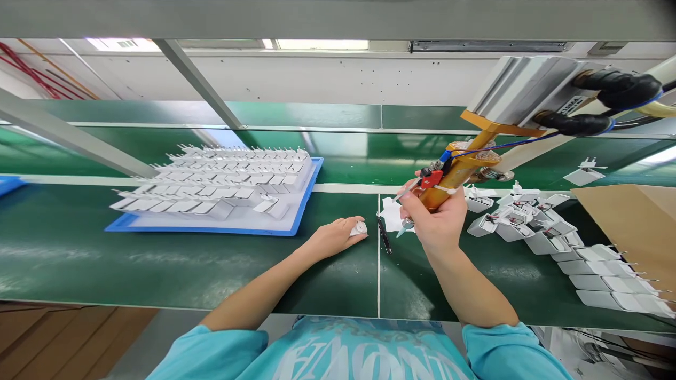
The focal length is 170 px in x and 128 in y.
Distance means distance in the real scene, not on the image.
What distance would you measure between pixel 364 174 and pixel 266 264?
0.411m

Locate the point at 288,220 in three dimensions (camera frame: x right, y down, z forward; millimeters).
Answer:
(-116, 99, 432)

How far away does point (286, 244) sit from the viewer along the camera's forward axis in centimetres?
44.6

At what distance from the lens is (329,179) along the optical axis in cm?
58.4

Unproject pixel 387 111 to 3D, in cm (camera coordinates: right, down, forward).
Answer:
(26.4, -55.9, 86.6)

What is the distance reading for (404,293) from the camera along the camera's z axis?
0.304m

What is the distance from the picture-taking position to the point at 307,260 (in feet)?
1.046

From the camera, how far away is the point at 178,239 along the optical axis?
1.521 feet

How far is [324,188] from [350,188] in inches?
3.07

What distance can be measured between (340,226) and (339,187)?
19.8 cm

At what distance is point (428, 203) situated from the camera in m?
0.174

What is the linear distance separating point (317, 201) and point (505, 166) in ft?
1.465

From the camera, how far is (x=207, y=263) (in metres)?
0.435

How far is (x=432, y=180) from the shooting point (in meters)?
0.139

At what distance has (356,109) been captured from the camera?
916mm

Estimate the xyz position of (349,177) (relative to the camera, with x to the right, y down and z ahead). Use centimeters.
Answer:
(4.0, -5.5, 56.0)
